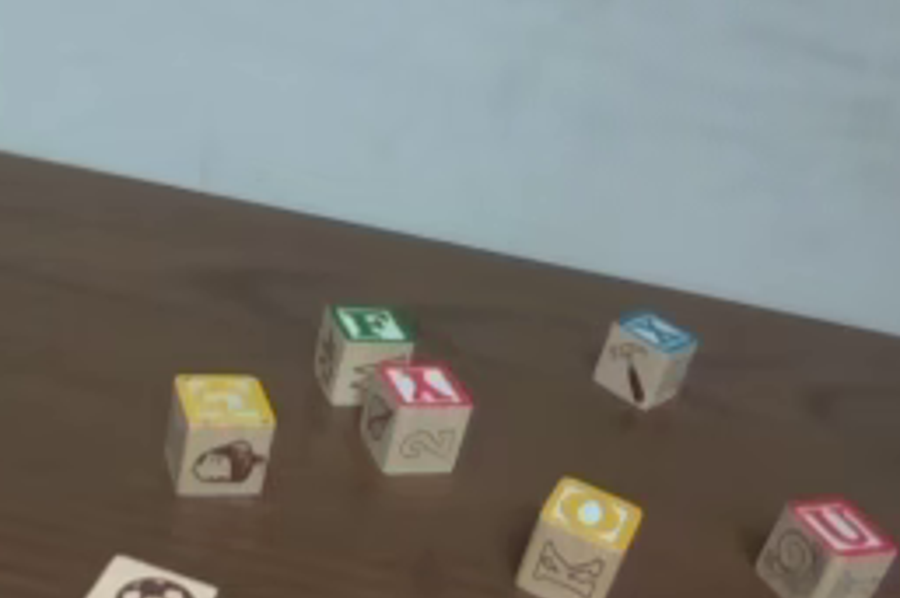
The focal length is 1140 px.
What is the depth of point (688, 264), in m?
0.625
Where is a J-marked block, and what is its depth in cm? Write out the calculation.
Pixel: (586, 533)
Endpoints: (537, 528), (617, 565)
Span in the image = sqrt((617 - 537)^2 + (565 - 528)^2) = 88 px
Physical span ≈ 2.8 cm
Distance = focal length * physical span / span in the image = 1140 * 2.8 / 88 = 36.3 cm
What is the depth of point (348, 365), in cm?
44.9
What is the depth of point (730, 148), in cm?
59.0
